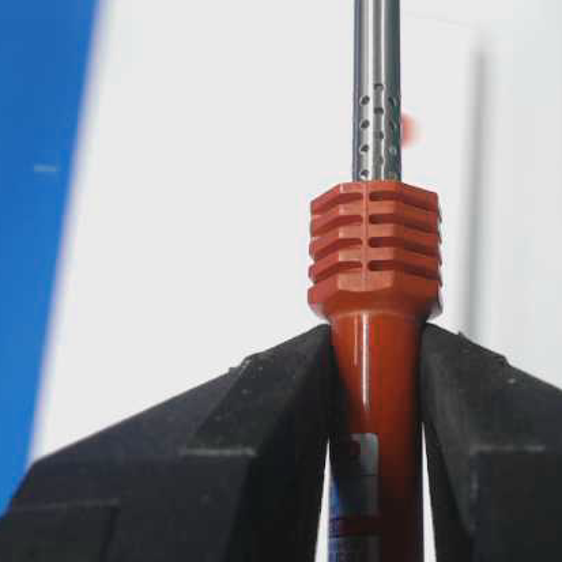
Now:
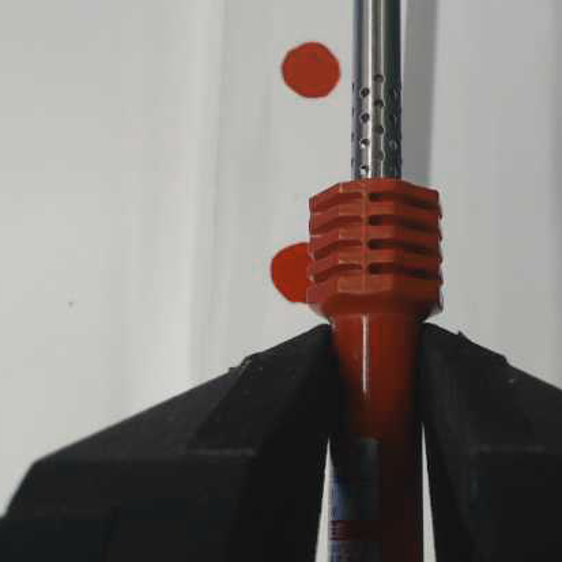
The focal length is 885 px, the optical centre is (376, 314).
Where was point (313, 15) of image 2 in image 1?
hidden
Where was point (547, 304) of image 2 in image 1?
out of view
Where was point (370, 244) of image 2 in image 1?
moved
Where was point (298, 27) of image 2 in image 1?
hidden
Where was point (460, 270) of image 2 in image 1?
hidden
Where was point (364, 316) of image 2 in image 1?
moved
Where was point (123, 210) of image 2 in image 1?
hidden
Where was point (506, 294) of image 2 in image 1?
out of view
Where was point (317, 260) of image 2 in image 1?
on the gripper
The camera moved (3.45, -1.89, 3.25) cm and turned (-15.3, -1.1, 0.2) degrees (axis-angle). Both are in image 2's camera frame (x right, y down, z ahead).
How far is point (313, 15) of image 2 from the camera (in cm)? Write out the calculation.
In image 1: hidden, so can't triangulate
Depth by eye ~ 27.4 cm
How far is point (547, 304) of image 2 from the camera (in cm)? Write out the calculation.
In image 1: out of view, so can't triangulate
Depth by eye ~ 30.2 cm
